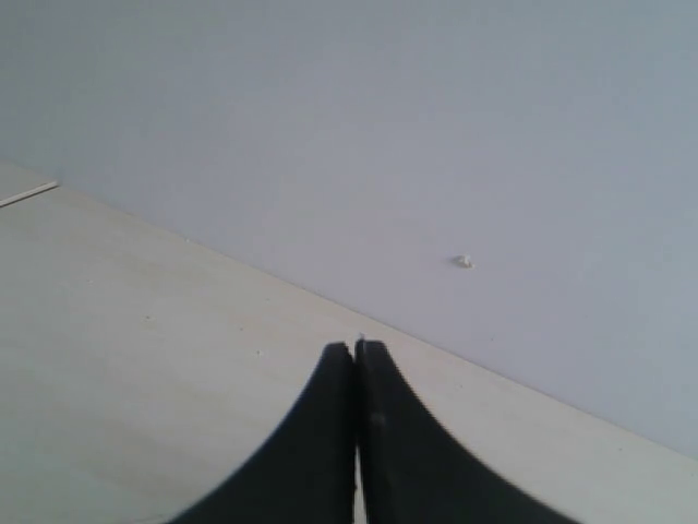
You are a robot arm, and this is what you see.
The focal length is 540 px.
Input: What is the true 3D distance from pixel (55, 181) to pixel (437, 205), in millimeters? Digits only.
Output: 476
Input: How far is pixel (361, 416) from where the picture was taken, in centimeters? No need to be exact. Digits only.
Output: 10
